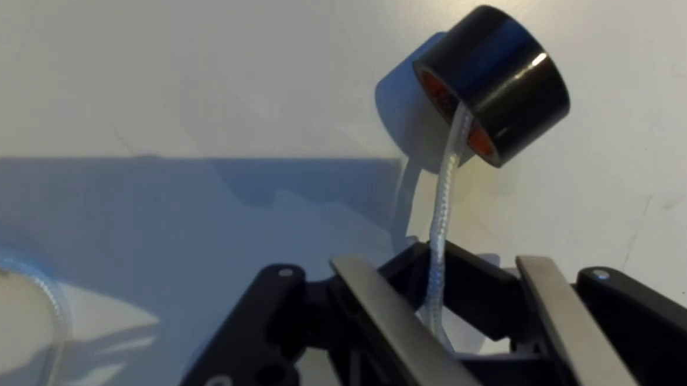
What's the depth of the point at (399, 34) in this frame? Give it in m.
The z-distance from the camera to the point at (399, 34) is 0.158 m.
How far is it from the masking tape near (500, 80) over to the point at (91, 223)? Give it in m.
The vector from the masking tape near (500, 80) to the point at (91, 223) has a length of 0.159 m.
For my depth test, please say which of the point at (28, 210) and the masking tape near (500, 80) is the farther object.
Looking at the point at (28, 210) and the masking tape near (500, 80), the one further back is the point at (28, 210).
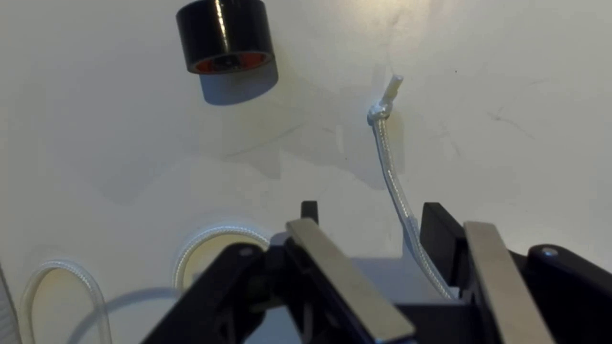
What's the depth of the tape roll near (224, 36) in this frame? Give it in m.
The z-distance from the camera to the tape roll near (224, 36) is 0.162 m.
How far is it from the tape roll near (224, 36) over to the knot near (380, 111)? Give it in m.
The vector from the tape roll near (224, 36) to the knot near (380, 111) has a length of 0.090 m.
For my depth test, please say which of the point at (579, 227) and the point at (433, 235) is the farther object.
Looking at the point at (579, 227) and the point at (433, 235), the one further back is the point at (579, 227).
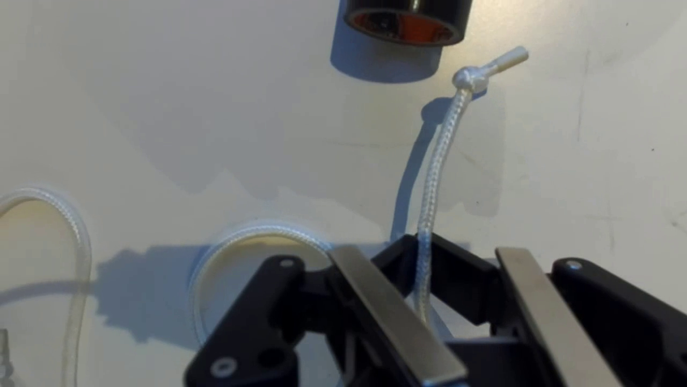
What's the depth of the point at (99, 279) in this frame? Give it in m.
The z-distance from the camera to the point at (99, 279) is 0.201 m.
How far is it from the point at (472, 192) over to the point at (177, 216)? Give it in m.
The vector from the point at (472, 192) to the point at (177, 216) has a length of 0.139 m.
